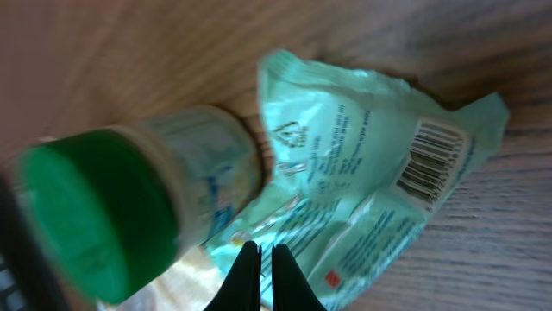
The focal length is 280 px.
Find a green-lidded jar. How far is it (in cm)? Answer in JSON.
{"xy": [136, 187], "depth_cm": 9.4}
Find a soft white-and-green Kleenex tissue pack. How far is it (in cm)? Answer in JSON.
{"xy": [376, 151], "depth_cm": 9.1}
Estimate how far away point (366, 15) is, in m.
0.107
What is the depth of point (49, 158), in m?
0.092
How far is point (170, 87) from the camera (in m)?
0.175
